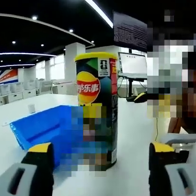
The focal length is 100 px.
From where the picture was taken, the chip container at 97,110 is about 13.4 cm away.
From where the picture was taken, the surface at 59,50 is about 510.5 cm away.
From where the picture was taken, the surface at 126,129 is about 31.6 cm away.
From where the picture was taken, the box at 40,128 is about 28.7 cm away.
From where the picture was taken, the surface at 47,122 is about 31.6 cm away.
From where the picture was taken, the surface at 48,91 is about 269.7 cm away.
